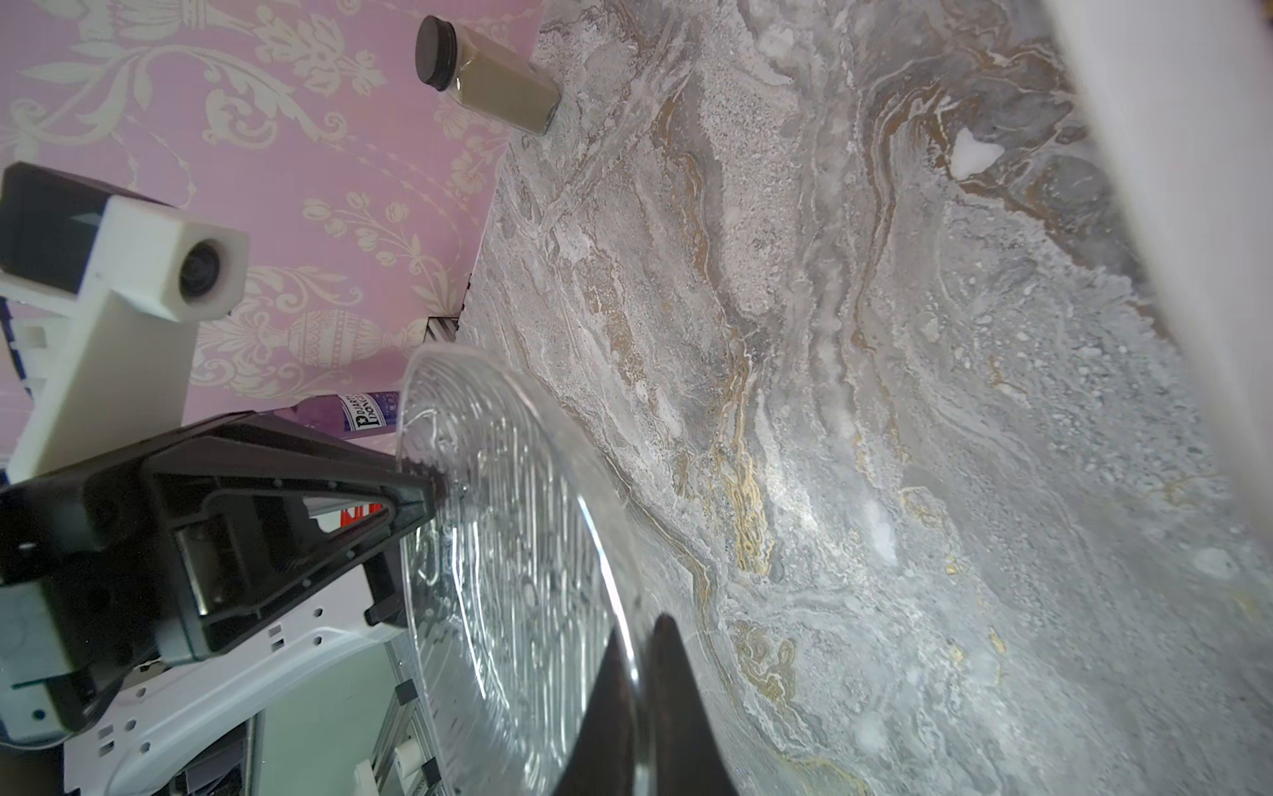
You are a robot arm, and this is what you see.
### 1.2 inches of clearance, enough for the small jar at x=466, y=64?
No.

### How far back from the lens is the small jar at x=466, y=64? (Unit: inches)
Maybe 13.3 inches.

